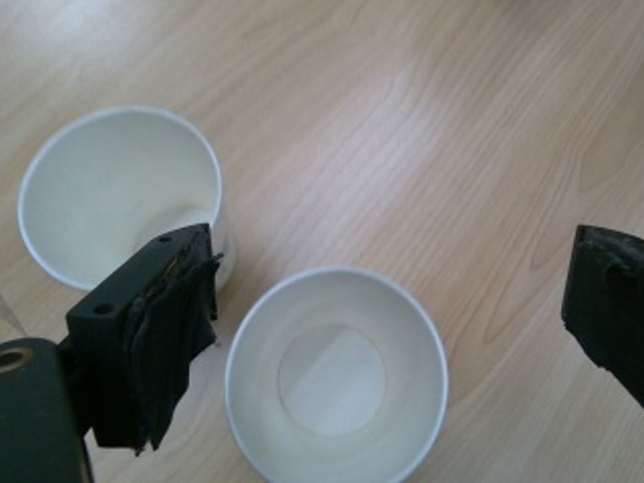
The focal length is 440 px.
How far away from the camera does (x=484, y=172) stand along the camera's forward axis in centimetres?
25.0

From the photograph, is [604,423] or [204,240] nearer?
[204,240]

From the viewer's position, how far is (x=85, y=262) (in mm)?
179

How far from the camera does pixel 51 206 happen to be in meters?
0.17

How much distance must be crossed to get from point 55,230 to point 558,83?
28.6 cm

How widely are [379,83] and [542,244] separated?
0.447 ft

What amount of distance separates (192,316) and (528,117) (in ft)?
0.81

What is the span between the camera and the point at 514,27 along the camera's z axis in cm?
28.3

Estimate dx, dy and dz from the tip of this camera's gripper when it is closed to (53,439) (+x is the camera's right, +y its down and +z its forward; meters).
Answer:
(-0.047, 0.015, -0.061)

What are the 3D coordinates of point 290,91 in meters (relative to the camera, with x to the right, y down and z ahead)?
(-0.019, -0.091, 0.268)

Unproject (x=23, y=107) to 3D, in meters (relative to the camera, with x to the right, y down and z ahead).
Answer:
(-0.176, -0.079, 0.266)

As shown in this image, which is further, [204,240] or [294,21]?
[294,21]

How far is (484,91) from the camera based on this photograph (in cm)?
26.7

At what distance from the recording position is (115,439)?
72 millimetres

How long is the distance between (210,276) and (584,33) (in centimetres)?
31.0

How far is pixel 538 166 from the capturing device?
25.0 centimetres

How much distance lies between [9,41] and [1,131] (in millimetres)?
65

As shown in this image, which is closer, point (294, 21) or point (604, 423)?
point (604, 423)

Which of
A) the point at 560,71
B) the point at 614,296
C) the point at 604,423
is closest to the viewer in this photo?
the point at 614,296

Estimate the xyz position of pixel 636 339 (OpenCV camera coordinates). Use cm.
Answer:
(5.6, 1.7, 7.4)

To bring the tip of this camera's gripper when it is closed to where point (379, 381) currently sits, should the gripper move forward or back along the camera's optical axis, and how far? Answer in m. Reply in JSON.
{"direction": "forward", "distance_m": 0.102}

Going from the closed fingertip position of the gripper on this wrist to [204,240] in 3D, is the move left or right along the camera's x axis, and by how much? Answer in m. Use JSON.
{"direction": "left", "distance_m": 0.041}

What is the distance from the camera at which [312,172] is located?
0.25 meters

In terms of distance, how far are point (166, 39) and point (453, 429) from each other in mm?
282

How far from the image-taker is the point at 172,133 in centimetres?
17.8

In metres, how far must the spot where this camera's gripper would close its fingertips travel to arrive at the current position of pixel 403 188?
0.14

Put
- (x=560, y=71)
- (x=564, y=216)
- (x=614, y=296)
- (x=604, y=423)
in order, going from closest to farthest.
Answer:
(x=614, y=296) → (x=604, y=423) → (x=564, y=216) → (x=560, y=71)
